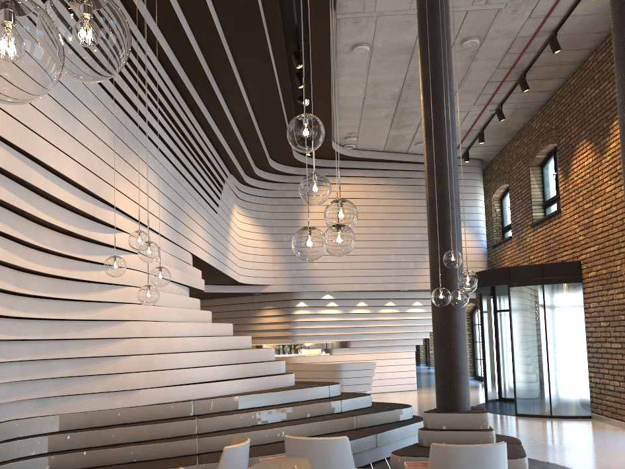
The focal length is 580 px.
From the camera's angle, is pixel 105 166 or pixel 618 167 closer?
pixel 105 166

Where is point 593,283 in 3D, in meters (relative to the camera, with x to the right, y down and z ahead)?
(4.78, 0.85, 10.02)

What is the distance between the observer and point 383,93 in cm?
1143

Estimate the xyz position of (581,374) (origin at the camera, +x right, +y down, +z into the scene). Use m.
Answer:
(4.72, 2.46, 10.18)

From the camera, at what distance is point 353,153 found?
572 inches

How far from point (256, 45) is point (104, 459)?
5975 mm

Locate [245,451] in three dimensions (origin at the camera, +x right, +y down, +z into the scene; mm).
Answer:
(-524, 1696, 4406)

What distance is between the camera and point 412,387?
52.7ft

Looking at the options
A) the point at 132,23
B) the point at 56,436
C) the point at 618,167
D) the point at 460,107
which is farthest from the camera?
the point at 460,107

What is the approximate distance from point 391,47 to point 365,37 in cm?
58

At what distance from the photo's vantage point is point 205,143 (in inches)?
411

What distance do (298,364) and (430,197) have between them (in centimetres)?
888

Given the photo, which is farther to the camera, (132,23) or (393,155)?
(393,155)

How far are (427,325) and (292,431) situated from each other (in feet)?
34.6

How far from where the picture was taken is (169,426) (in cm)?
590

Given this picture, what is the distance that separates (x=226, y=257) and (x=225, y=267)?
0.77 feet

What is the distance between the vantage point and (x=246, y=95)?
10324mm

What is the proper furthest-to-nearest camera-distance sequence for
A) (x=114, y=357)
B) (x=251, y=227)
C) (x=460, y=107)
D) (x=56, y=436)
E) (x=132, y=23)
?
(x=251, y=227) > (x=460, y=107) > (x=132, y=23) > (x=114, y=357) > (x=56, y=436)

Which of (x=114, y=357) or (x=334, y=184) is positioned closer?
(x=114, y=357)

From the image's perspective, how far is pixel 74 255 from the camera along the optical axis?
16.8 ft

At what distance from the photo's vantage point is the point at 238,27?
816cm

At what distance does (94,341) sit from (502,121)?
10445 millimetres

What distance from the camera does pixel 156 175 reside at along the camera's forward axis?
707cm
